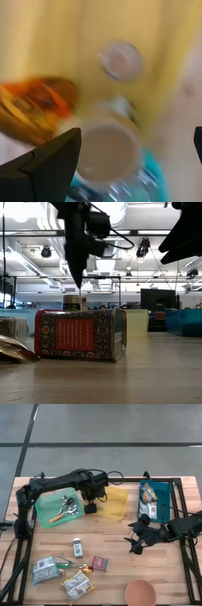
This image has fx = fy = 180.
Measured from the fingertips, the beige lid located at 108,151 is 3.3 cm away.
